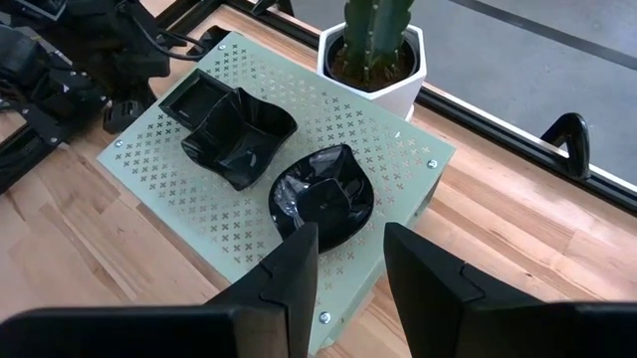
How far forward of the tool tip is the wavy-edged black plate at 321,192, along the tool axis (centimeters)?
Around 16.5 cm to go.

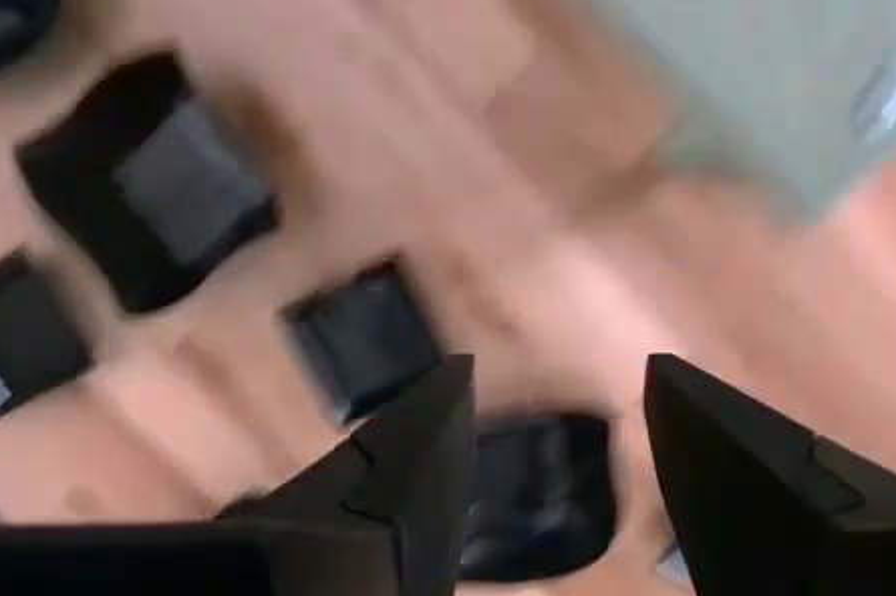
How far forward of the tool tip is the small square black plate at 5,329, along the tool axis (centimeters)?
Around 17.5 cm to go.

